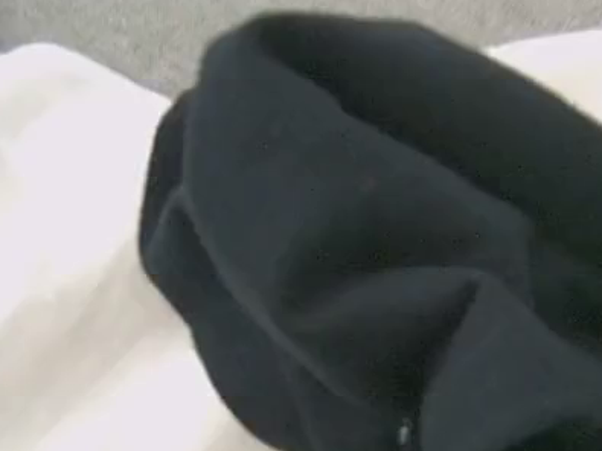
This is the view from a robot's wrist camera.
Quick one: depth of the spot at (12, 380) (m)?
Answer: 0.141
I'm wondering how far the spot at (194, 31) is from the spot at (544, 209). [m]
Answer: 0.149
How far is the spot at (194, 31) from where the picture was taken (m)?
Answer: 0.245
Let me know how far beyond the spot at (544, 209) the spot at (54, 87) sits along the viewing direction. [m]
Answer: 0.080
